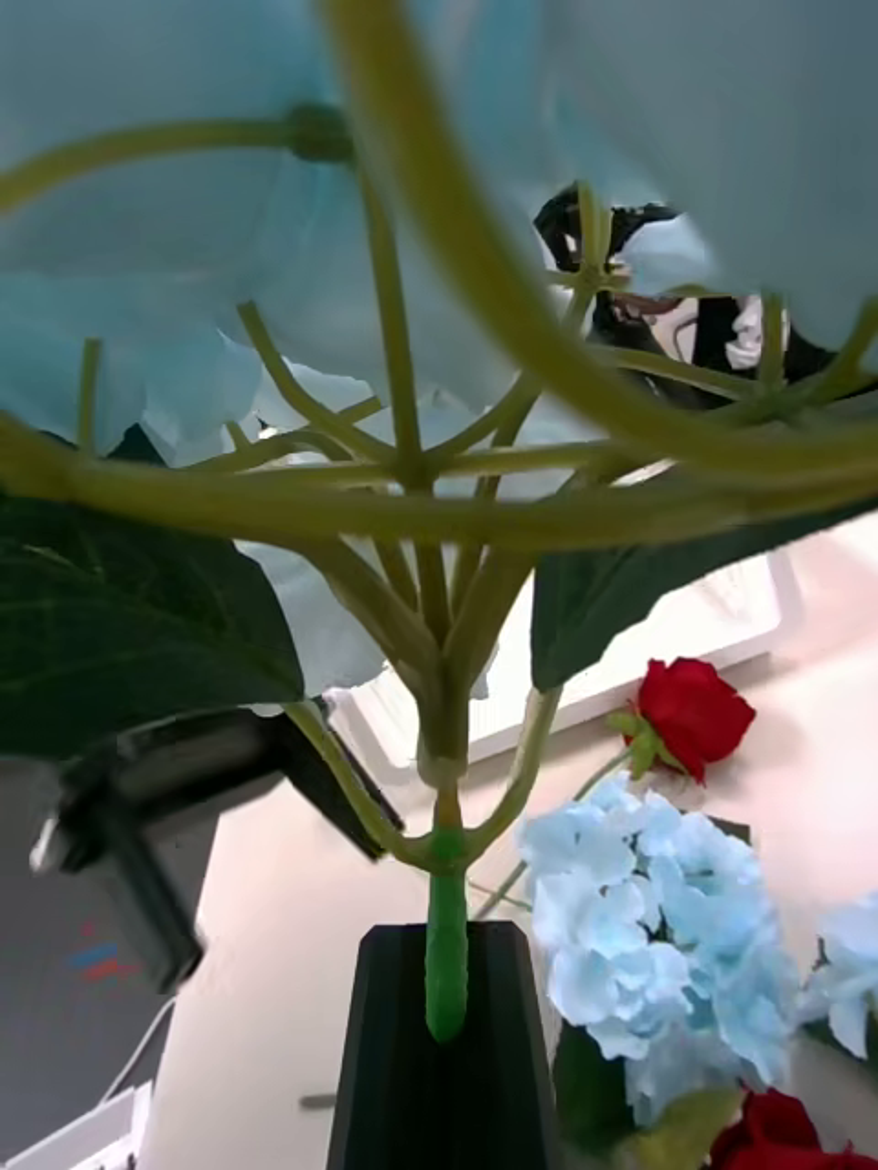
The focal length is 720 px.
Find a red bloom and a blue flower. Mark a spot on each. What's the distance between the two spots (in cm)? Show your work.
Red bloom: at (690, 708), depth ≈ 48.4 cm
Blue flower: at (849, 980), depth ≈ 30.2 cm
Offset in the image plane ≈ 8.6 cm
Depth offset = 48.4 − 30.2 = 18.2 cm
Total distance = √(offset in the image plane² + depth offset²) = √(8.6² + 18.2²) = 20.1 cm
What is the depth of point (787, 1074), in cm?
33.9
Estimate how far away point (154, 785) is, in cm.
25.2
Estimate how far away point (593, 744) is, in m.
0.571
